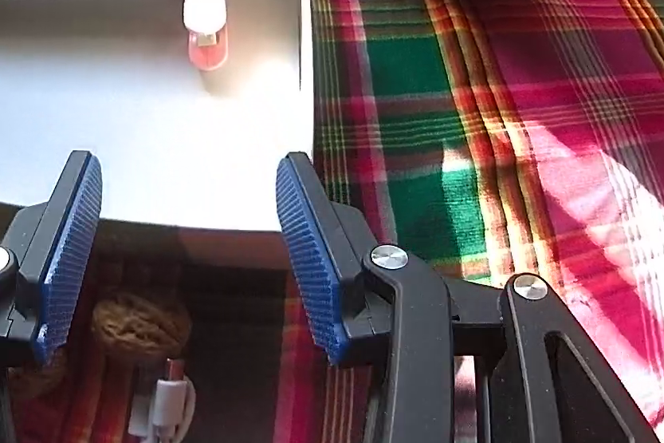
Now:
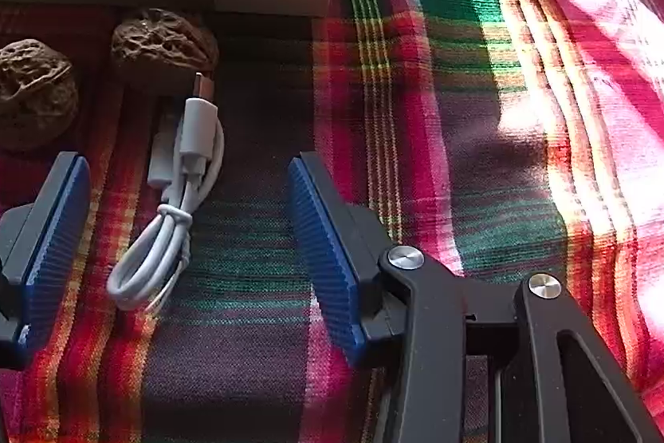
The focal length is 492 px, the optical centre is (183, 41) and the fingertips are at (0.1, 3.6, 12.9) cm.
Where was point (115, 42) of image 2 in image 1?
[94, 323]
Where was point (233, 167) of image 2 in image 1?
[202, 422]
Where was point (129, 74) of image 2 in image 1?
[108, 350]
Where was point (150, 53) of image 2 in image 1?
[124, 344]
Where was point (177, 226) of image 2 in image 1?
out of view
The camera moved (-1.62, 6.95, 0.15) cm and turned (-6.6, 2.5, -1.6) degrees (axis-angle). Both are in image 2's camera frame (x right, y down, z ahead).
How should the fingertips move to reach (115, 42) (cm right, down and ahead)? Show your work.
Same point in image 1: (94, 323)
Lens distortion: too large to triangulate
Depth: about 13.6 cm
Right of the camera = (x - centre x) * depth / focal length = (115 - 183) * 13.6 / 492 = -1.9 cm
Down from the camera = (y - centre y) * depth / focal length = (42 - 41) * 13.6 / 492 = 0.0 cm
From the fingertips = (right, down, depth) - fingertips = (-1.9, 0.0, 13.6) - (0.1, 3.6, 12.9) = (-2.0, -3.6, 0.7) cm
Between the fingers? no
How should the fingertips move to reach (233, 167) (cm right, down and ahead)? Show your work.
Same point in image 1: (202, 422)
Lens distortion: too large to triangulate
Depth: about 13.2 cm
Right of the camera = (x - centre x) * depth / focal length = (233 - 183) * 13.2 / 492 = 1.3 cm
Down from the camera = (y - centre y) * depth / focal length = (167 - 41) * 13.2 / 492 = 3.4 cm
From the fingertips = (right, down, depth) - fingertips = (1.3, 3.4, 13.2) - (0.1, 3.6, 12.9) = (1.2, -0.2, 0.3) cm
Between the fingers? yes
